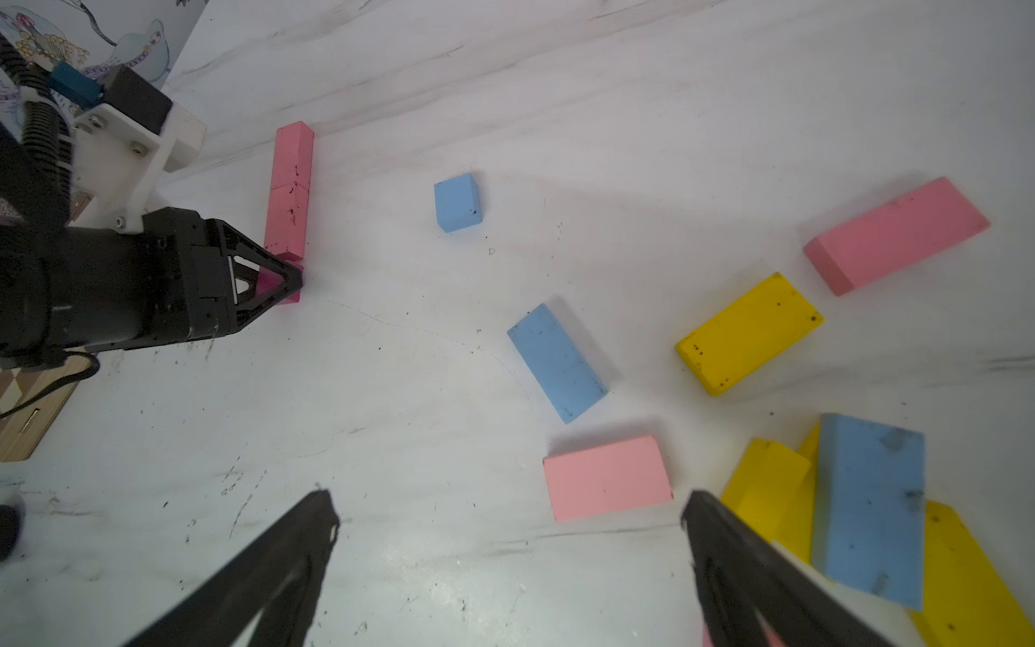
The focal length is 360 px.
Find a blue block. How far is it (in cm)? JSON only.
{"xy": [573, 387], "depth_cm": 20.1}
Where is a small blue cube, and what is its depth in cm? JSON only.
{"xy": [458, 210], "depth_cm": 25.1}
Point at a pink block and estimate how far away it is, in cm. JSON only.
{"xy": [612, 477], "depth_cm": 18.5}
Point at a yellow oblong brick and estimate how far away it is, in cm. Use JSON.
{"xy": [771, 317], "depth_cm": 18.0}
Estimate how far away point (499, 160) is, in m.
0.27
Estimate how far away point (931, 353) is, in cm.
17.1
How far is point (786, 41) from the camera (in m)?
0.23
